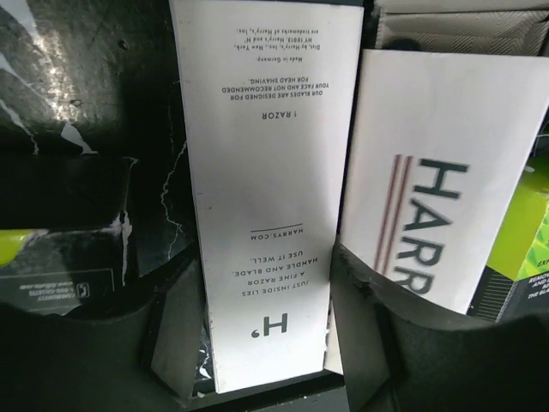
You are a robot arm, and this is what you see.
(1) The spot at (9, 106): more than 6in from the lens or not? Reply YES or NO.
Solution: NO.
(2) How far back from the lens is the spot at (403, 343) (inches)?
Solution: 2.6in.
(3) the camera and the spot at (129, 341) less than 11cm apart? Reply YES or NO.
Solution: YES.
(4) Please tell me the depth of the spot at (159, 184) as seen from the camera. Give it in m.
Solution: 0.137m.
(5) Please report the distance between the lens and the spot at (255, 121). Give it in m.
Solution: 0.101m.
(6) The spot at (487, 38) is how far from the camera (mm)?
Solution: 114mm.
